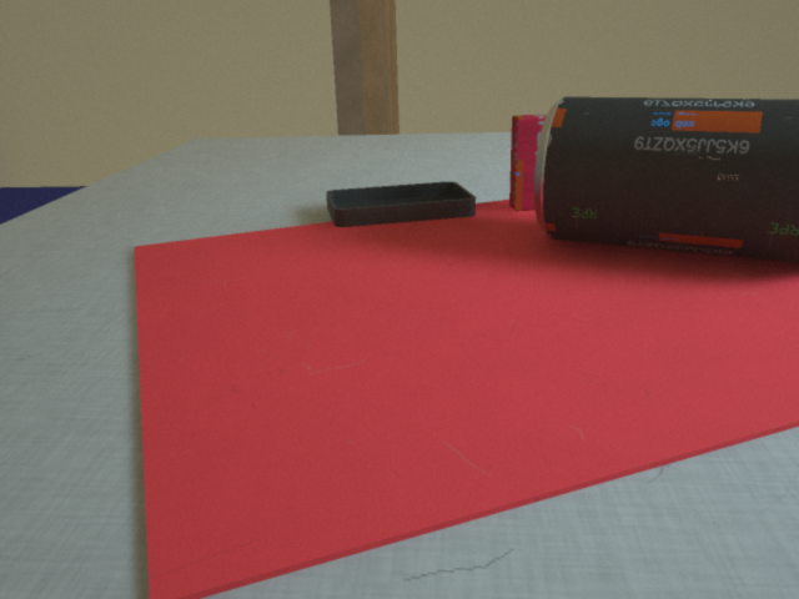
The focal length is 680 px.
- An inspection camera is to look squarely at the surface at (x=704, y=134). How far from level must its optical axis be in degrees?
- About 42 degrees.
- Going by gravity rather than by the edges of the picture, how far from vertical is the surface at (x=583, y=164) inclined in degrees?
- About 16 degrees.
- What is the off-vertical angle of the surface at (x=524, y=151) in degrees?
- About 0 degrees.
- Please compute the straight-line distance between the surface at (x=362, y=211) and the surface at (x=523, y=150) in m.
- About 0.094 m.
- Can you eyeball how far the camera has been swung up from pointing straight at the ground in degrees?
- About 68 degrees.
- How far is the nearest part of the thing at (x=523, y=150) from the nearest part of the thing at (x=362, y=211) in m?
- About 0.022 m.
